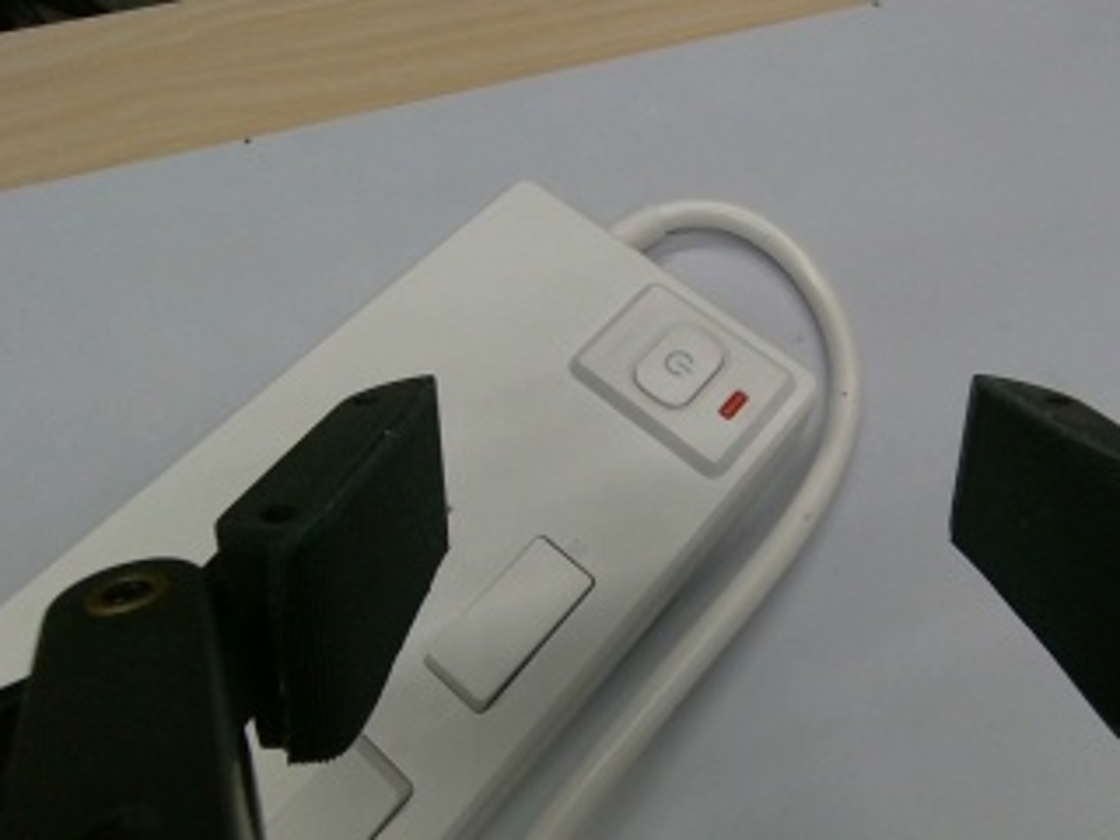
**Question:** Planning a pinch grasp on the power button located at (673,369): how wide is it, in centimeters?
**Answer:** Looks like 1.7 centimeters.

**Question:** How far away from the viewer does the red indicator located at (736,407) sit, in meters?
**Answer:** It's about 0.150 meters away.

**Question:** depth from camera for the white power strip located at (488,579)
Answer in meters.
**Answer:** About 0.136 meters from the camera.

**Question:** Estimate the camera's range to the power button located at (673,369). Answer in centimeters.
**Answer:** Around 15.4 centimeters.

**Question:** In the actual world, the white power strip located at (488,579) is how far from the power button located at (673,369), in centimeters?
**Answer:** About 5.4 centimeters, straight-line.

